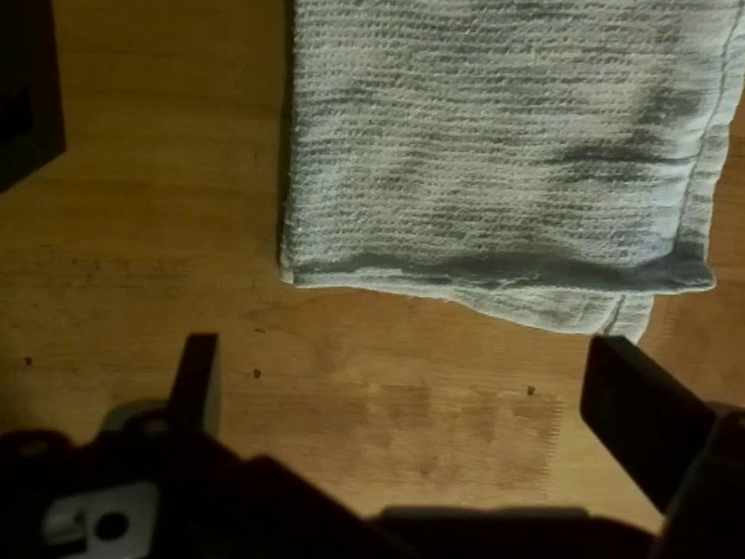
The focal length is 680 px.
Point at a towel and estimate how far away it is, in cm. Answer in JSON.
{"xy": [522, 52], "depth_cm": 31.7}
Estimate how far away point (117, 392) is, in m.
0.422
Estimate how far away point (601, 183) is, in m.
0.333
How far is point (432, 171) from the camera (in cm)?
34.7
